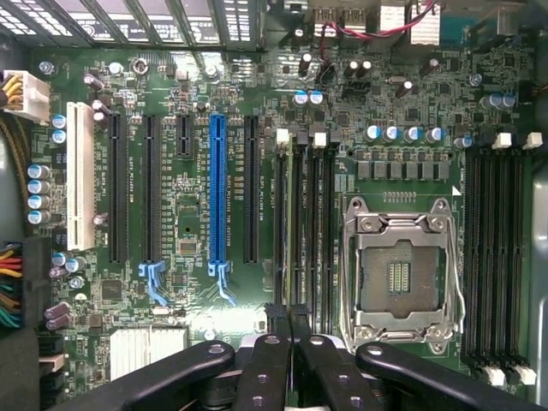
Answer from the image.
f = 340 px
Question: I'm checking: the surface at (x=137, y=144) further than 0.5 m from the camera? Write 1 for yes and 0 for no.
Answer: 0

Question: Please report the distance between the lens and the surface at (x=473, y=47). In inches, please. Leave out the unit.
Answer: 8.5

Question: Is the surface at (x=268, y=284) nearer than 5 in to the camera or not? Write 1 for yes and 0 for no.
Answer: 0

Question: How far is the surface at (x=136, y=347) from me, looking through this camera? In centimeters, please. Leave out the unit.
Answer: 20.3

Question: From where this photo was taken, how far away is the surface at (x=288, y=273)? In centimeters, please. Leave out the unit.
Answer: 21.0

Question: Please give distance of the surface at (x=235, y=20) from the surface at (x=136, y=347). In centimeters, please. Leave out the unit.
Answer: 19.5

